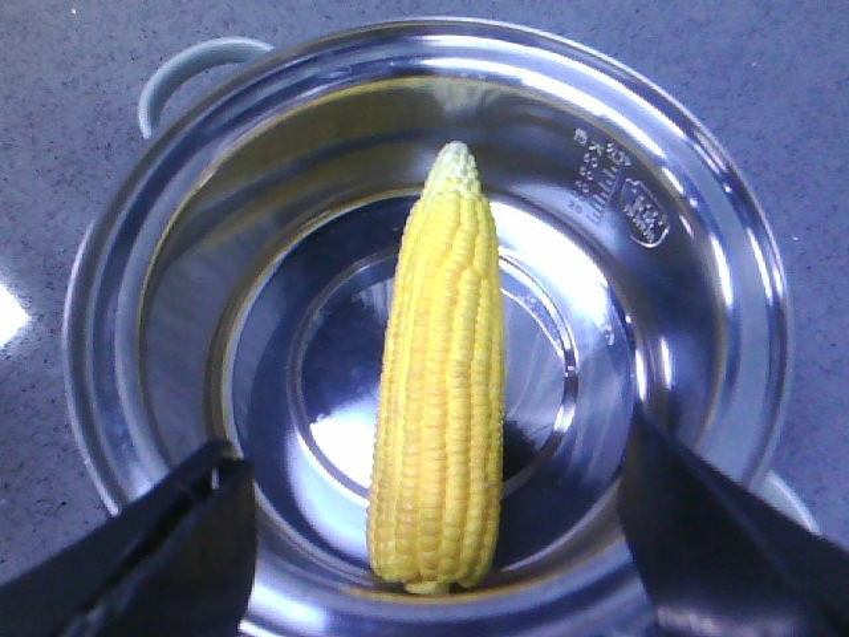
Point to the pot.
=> <174, 266>
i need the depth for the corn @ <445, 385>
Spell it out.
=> two hundred twenty-four millimetres
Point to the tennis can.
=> not in the image
